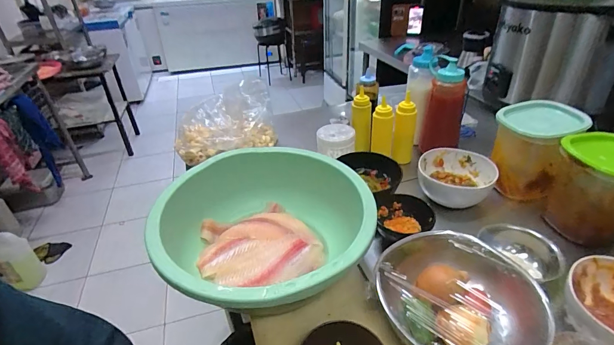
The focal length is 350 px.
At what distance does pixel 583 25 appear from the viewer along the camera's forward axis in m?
0.846

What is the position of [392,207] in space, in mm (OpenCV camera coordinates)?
(167, 68, 672)

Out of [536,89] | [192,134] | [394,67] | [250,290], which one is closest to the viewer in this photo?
[250,290]

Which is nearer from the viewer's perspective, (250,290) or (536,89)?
(250,290)

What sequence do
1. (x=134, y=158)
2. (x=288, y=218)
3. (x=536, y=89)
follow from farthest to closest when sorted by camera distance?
(x=134, y=158) → (x=536, y=89) → (x=288, y=218)

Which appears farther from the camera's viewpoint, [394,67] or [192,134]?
[394,67]

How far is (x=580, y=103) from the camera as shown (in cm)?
93.1

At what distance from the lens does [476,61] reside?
4.250 ft

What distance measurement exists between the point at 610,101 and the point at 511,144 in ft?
1.490

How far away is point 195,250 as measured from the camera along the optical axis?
61.5 cm

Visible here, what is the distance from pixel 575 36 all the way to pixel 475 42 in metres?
0.497

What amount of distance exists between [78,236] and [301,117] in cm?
166.7

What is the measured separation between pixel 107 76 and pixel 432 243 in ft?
8.106

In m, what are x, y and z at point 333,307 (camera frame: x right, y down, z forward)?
(0.042, 0.212, 0.541)

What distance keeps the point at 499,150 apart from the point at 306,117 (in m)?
0.557

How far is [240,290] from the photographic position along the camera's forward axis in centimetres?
41.5

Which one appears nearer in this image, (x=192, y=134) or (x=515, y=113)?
(x=515, y=113)

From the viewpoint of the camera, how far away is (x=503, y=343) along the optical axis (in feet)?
1.534

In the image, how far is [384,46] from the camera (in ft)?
6.637

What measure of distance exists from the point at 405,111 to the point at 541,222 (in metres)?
0.351

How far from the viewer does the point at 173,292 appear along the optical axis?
4.919 ft

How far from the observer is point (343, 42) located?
2770 millimetres

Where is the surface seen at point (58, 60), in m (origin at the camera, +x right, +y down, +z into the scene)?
(-1.592, -0.717, 2.210)
